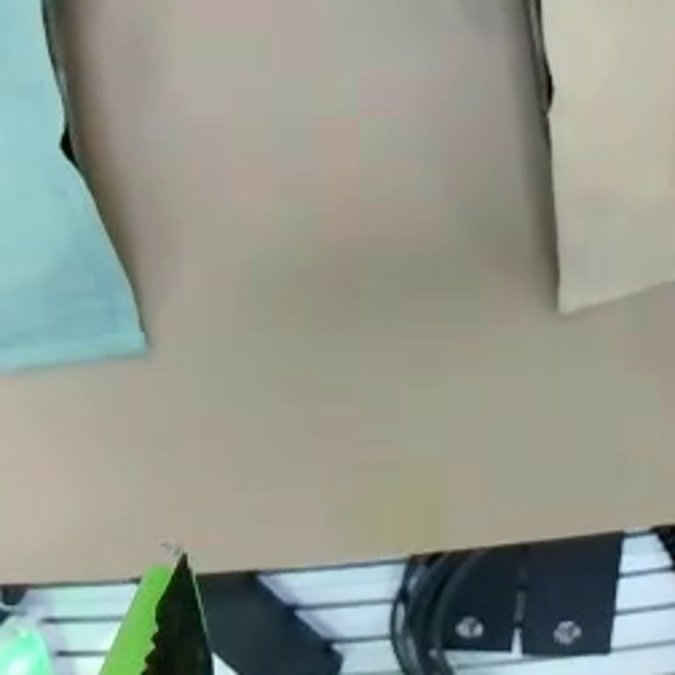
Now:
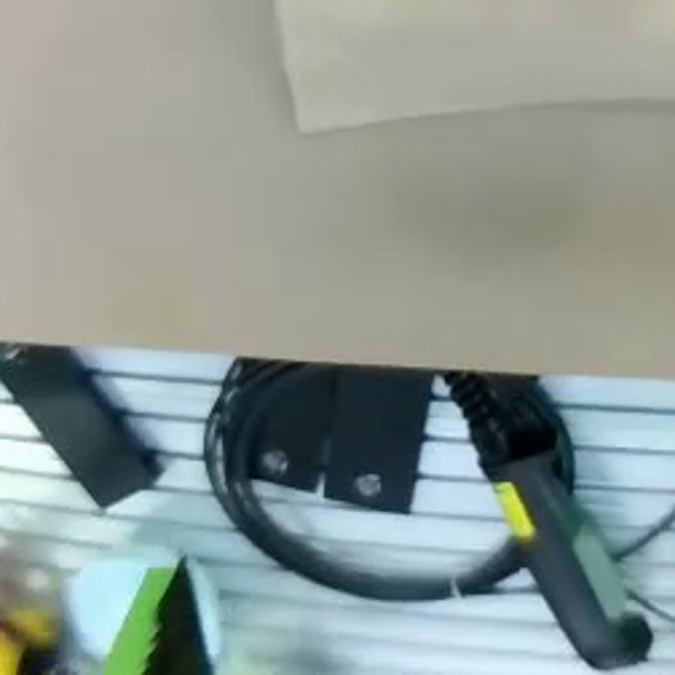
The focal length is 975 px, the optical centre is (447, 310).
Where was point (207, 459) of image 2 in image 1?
[393, 638]
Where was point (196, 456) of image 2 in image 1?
[381, 637]
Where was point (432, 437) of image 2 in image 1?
[629, 573]
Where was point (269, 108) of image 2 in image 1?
[524, 294]
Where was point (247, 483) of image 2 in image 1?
[441, 655]
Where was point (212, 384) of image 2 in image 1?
[395, 563]
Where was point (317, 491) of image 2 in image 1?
[513, 649]
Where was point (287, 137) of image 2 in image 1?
[539, 320]
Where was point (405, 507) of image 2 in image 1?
[604, 646]
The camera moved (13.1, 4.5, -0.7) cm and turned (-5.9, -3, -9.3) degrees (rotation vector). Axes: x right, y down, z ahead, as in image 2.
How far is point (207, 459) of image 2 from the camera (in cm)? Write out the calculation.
Same point in image 1: (393, 638)
Lens distortion: too large to triangulate
Depth by eye: about 64.2 cm
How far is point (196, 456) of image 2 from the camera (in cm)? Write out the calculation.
Same point in image 1: (381, 637)
Lens distortion: too large to triangulate
Depth by eye: about 65.4 cm
